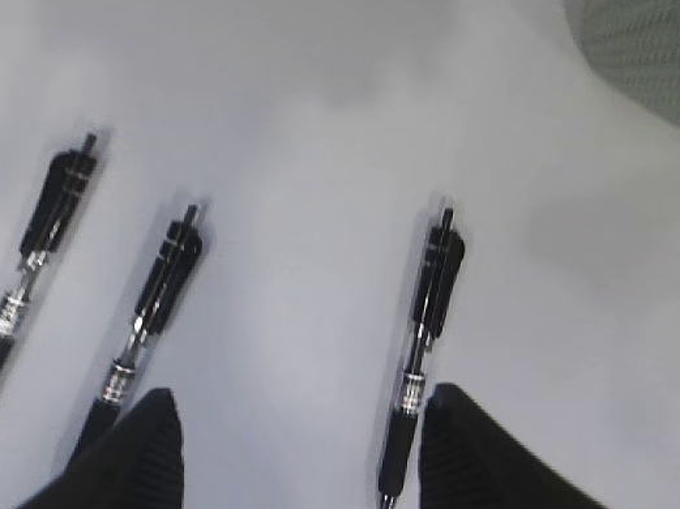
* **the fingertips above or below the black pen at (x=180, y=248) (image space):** below
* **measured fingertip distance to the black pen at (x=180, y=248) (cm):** 15.3
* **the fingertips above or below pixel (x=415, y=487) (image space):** above
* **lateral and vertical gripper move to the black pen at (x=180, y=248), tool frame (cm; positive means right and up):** [-4.5, -2.7]
